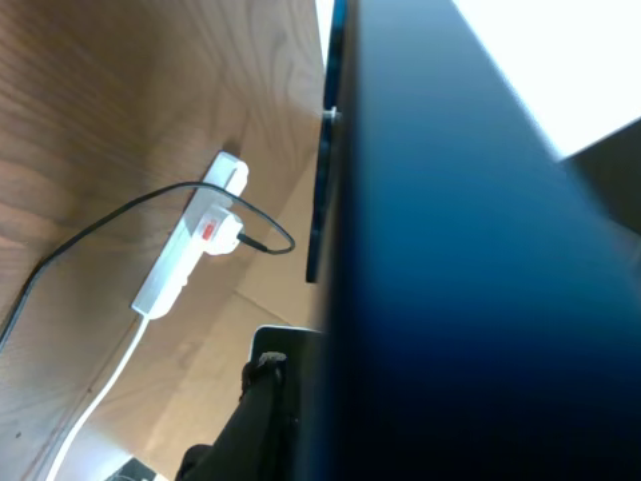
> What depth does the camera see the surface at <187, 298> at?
65.2 centimeters
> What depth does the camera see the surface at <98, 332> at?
44.6 centimeters
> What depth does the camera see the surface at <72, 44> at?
23.9 centimeters
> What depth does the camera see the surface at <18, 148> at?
24.1 centimeters
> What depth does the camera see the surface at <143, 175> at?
37.7 centimeters
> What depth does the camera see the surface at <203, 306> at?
75.4 centimeters
